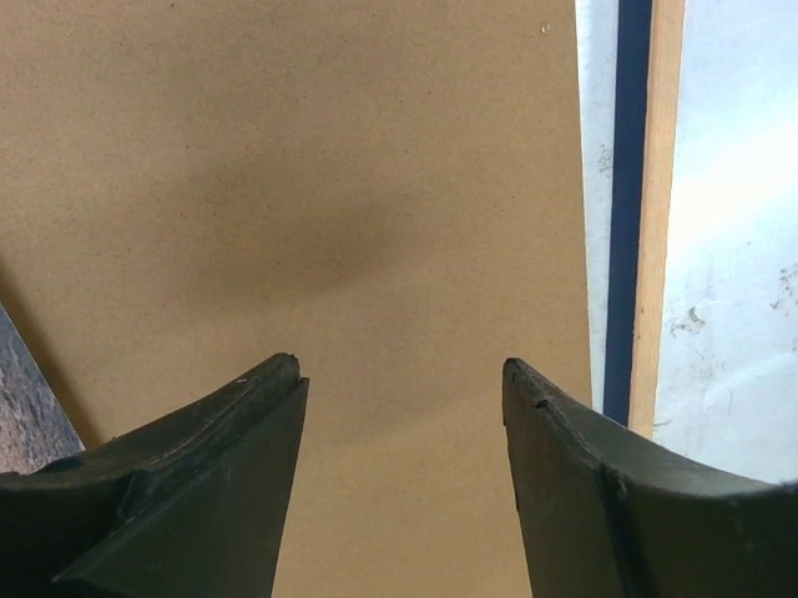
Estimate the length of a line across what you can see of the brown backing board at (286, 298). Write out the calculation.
Physical size ≈ 22.2 cm
Endpoints: (0, 298), (585, 298)
Size in pixels = 585 − 0 = 585 px
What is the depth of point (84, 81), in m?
0.163
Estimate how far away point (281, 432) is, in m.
0.125
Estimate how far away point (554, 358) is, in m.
0.249
